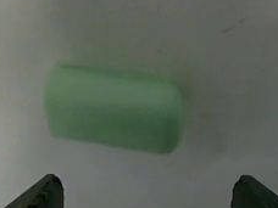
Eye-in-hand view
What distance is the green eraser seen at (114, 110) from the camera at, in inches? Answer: 5.5
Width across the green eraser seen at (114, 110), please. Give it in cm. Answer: 2.3
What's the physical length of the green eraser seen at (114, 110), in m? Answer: 0.041
